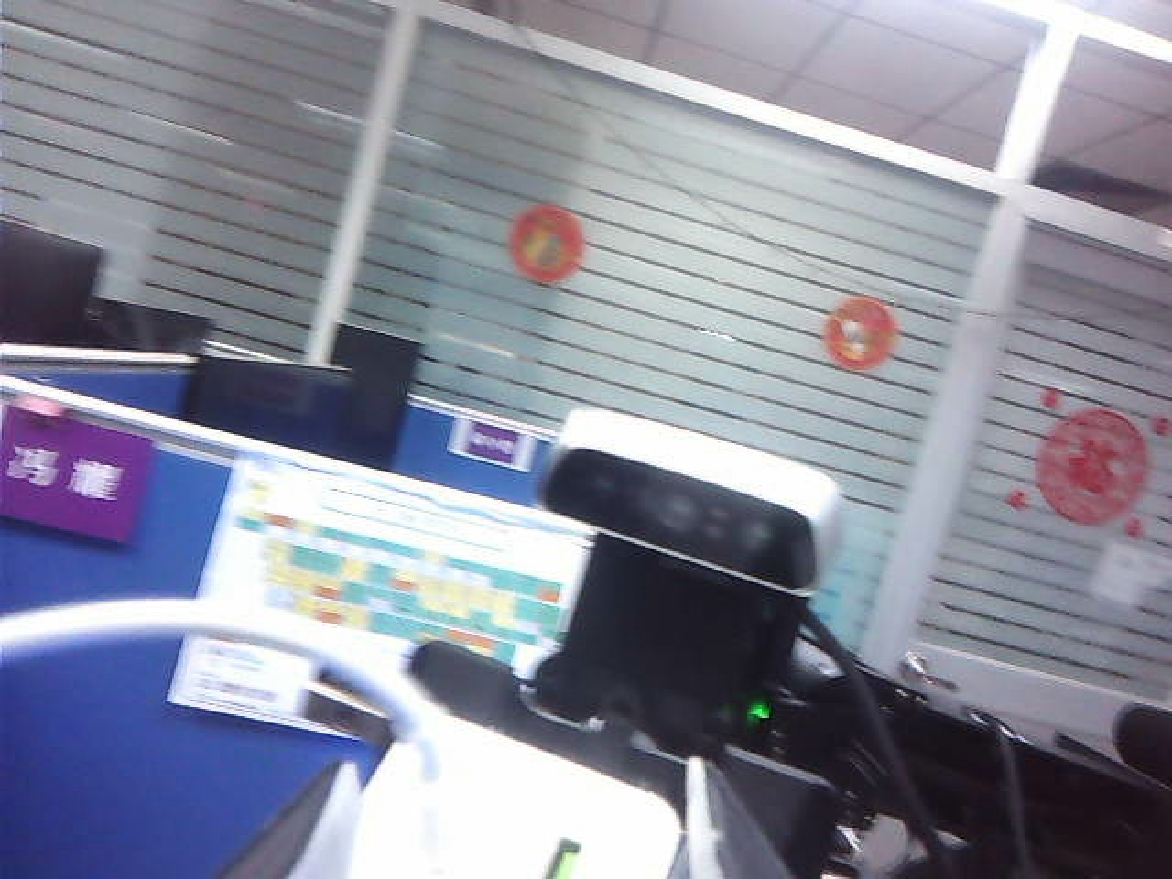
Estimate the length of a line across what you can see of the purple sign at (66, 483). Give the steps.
Actual size ≈ 7.5 cm
Opposite edges: (57, 526), (81, 424)
Apparent size = sqrt((81 - 57)^2 + (526 - 424)^2) = 105 px
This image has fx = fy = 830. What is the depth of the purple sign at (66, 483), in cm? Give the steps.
Depth = focal length * actual size / apparent size = 830 * 7.5 / 105 = 59.3 cm
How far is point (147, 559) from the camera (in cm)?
60.4
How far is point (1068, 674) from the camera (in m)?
1.69
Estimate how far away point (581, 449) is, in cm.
20.4
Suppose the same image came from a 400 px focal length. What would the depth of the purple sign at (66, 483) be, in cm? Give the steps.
Depth = focal length * actual size / apparent size = 400 * 7.5 / 105 = 28.6 cm
